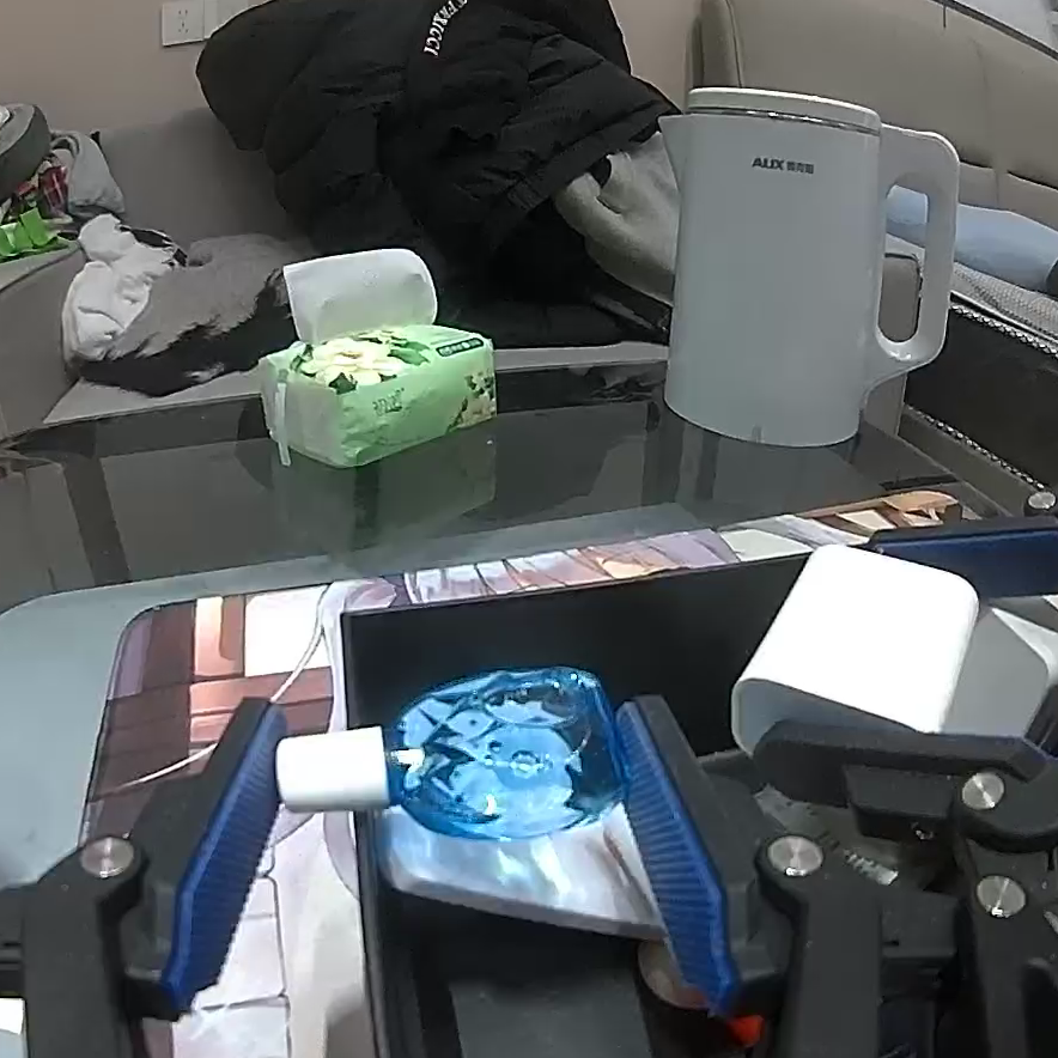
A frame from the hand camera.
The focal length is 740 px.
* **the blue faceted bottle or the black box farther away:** the black box
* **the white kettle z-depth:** 42.0 cm
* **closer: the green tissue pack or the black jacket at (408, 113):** the green tissue pack
